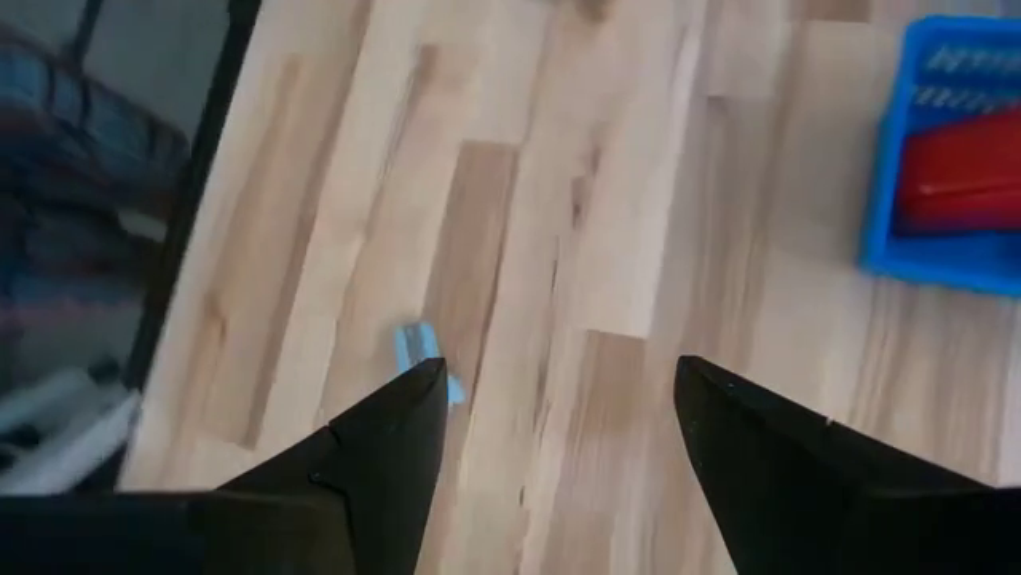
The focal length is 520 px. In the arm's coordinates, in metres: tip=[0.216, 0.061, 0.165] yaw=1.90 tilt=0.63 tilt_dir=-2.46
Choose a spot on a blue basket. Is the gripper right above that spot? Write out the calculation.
Blue basket: pixel (959, 74)
Spot straight below the gripper: (623, 393)
Error right in the image ≈ 0.158 m
Error up in the image ≈ 0.140 m
Image right, in the arm's axes = (cos(yaw), sin(yaw)) = (cos(1.90), sin(1.90)) = (-0.323, 0.946)
Image up, in the arm's axes = (-sin(yaw), cos(yaw)) = (-0.946, -0.323)
Move = error right * image right + error up * image up = 0.158 * (-0.323, 0.946) + 0.140 * (-0.946, -0.323) = (-0.183, 0.104) m
Target = tip + move = (0.216, 0.061) + (-0.183, 0.104) = (0.033, 0.165) m
Distance to move = sqrt((-0.183)^2 + 0.104^2) = 0.210 m
Lined up (within 0.02 m)? 0.210 >= 0.02, so no
